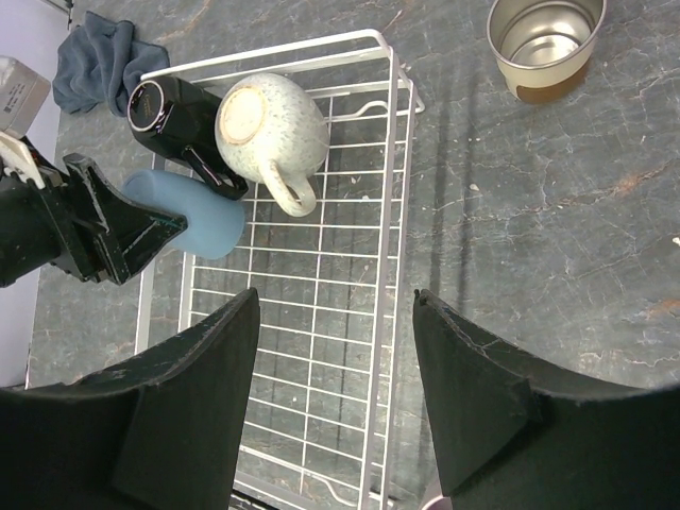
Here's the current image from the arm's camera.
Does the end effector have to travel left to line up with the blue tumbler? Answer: Yep.
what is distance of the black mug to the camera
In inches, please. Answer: 14.3 inches.
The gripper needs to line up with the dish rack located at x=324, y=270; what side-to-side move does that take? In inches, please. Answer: Left by 0.6 inches.
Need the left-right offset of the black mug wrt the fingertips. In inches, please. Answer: Left by 5.7 inches.
